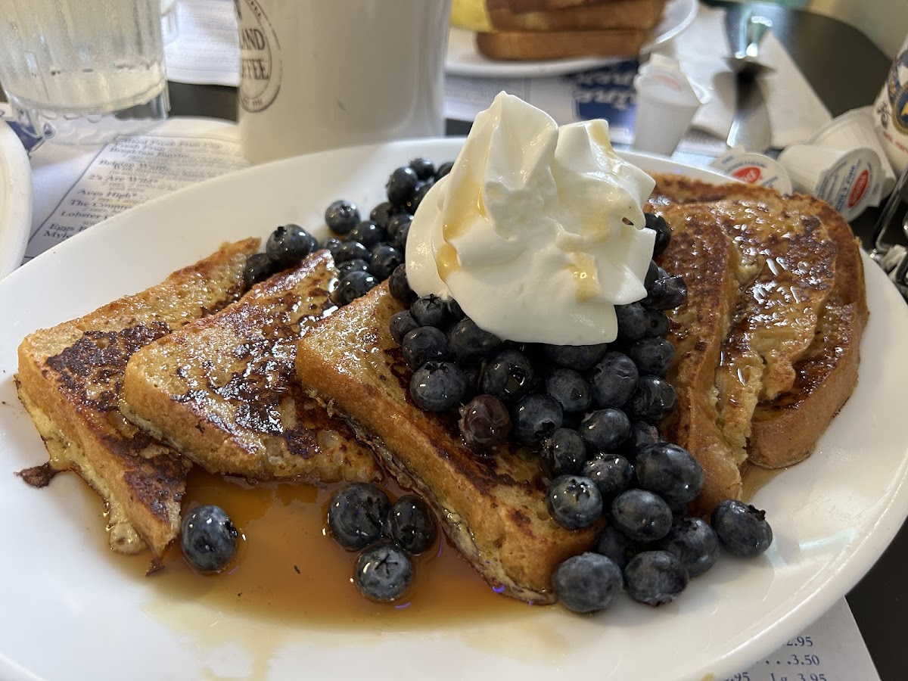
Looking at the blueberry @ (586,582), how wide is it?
1.6 centimetres

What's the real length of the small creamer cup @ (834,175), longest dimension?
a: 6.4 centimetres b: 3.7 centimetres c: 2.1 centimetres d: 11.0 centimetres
b

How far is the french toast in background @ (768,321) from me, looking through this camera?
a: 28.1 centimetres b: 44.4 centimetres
a

